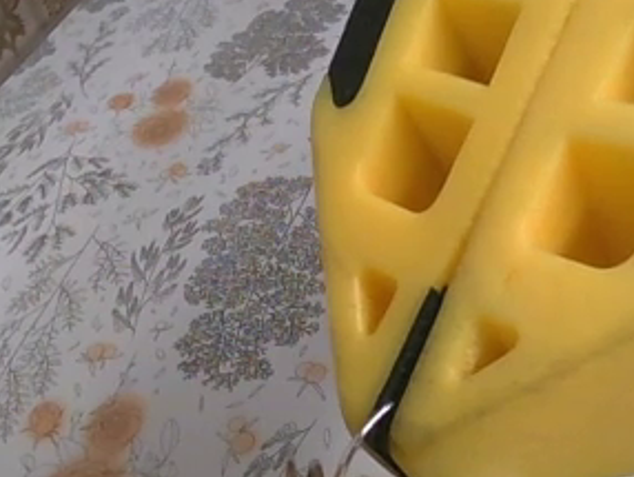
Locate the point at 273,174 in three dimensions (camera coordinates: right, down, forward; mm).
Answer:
(-26, -37, 523)

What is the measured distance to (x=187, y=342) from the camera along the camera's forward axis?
43.5 centimetres

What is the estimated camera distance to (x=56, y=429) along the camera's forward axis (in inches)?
16.12

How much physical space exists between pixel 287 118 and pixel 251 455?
0.831 feet

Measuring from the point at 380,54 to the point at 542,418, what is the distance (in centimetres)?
4.0

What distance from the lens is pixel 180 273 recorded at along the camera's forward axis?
0.474m

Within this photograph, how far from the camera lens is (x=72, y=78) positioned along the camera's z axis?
66.3 centimetres

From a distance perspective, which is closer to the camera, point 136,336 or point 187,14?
point 136,336

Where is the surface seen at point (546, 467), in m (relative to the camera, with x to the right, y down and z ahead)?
(0.022, 0.022, 0.082)

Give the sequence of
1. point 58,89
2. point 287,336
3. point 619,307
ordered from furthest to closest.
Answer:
point 58,89 > point 287,336 > point 619,307

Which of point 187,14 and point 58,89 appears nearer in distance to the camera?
point 58,89

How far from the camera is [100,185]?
1.815ft

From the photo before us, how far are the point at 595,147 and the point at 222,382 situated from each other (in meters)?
0.352

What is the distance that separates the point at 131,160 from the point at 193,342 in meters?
0.176

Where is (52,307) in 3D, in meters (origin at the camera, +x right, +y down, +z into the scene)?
(-0.149, 0.039, 0.477)

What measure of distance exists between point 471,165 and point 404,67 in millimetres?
14

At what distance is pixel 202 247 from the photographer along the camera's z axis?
487 mm

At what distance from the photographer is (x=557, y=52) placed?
0.079m

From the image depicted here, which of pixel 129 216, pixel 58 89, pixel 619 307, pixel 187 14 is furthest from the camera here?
pixel 187 14

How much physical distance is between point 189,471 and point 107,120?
31.0 centimetres

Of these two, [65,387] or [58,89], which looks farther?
[58,89]

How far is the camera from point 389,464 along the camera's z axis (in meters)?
0.082

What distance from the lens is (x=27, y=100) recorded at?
2.147ft
